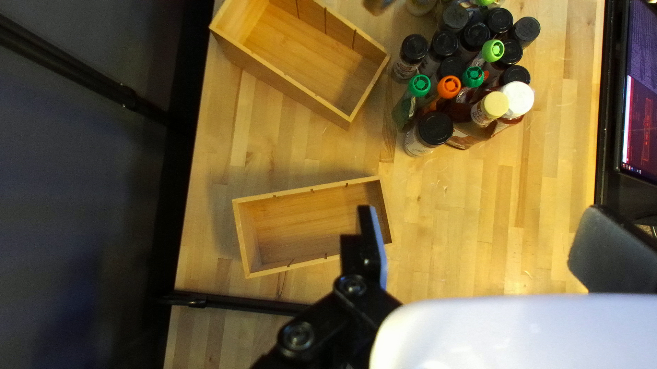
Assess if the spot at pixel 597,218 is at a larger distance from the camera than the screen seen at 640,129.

no

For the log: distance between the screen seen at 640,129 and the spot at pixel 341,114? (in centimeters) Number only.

59.0

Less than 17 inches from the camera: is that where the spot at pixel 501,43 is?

no

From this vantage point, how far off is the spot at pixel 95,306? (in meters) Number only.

0.669

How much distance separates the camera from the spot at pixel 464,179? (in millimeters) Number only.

685

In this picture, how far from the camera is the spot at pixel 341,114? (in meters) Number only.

0.631

